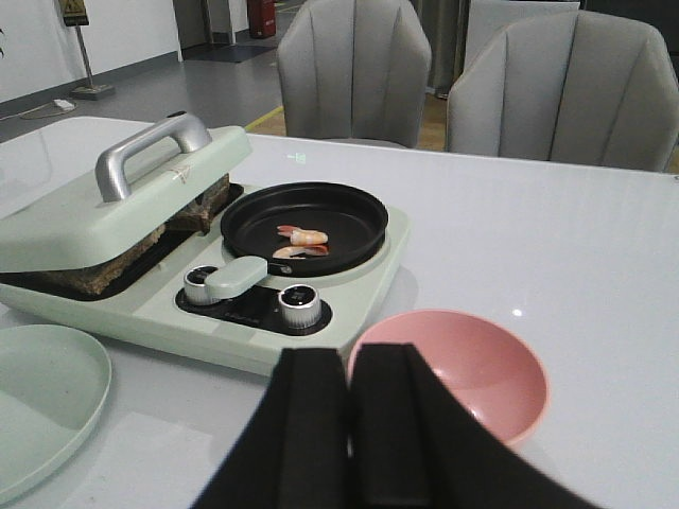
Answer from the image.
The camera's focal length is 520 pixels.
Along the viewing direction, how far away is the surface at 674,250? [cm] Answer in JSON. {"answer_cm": 59.8}
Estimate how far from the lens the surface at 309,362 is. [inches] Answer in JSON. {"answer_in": 4.1}
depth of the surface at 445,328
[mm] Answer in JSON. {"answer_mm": 422}
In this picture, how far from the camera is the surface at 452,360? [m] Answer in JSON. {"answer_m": 0.419}
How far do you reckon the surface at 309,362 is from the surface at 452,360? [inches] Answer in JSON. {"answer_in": 13.3}
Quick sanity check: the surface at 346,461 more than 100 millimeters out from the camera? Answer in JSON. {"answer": false}
